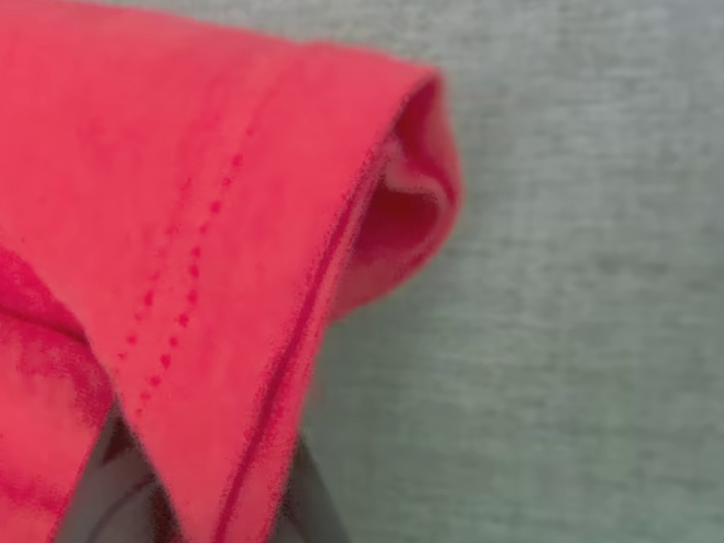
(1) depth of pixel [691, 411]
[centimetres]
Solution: The range from the camera to pixel [691, 411] is 10.1 centimetres.
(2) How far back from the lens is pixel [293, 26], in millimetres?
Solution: The camera sees pixel [293, 26] at a depth of 109 millimetres.
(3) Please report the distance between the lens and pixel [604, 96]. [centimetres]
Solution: In camera coordinates, pixel [604, 96] has a depth of 10.3 centimetres.
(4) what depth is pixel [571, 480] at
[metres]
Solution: Pixel [571, 480] has a depth from the camera of 0.103 metres.
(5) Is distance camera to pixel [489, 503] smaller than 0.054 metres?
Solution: No
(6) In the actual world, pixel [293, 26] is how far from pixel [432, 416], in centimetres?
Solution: As the crow flies, pixel [293, 26] to pixel [432, 416] is 5.9 centimetres.
